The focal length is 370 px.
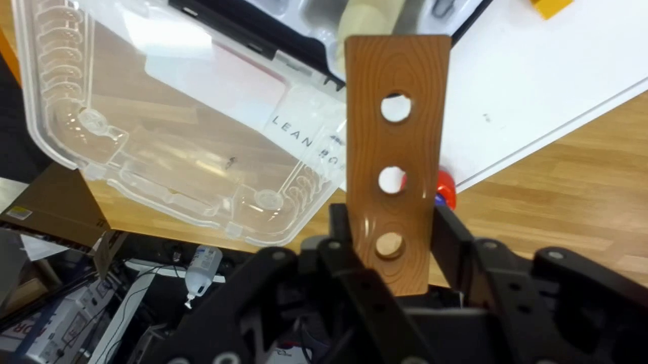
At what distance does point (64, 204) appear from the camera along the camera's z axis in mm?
1676

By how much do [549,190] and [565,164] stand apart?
51 mm

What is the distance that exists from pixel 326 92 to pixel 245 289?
0.219 meters

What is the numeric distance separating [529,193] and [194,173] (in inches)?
17.94

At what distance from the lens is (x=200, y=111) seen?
1.223ft

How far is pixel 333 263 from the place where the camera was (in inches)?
4.54

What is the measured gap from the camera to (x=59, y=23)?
0.313m

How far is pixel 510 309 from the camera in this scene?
0.088 metres

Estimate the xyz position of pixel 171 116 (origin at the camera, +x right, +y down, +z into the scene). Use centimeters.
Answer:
(-15.7, -7.0, 38.3)

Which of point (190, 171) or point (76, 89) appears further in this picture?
point (190, 171)

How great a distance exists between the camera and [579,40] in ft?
0.904

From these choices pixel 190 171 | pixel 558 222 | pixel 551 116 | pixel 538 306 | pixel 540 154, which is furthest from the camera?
pixel 558 222

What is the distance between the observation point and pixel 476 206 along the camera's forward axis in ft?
1.855

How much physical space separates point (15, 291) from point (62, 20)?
2359 mm

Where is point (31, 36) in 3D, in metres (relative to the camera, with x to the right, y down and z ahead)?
(-0.240, -0.121, 0.306)

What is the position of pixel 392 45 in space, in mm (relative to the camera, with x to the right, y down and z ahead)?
(26, -53, 143)

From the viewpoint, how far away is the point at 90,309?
97.39 inches

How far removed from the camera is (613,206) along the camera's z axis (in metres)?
0.518

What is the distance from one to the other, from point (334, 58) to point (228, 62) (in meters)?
0.109

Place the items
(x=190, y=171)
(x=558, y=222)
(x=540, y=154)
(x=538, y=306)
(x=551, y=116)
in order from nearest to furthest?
(x=538, y=306) → (x=551, y=116) → (x=190, y=171) → (x=540, y=154) → (x=558, y=222)

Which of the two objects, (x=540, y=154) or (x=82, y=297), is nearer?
(x=540, y=154)

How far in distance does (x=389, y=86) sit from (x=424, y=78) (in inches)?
0.57
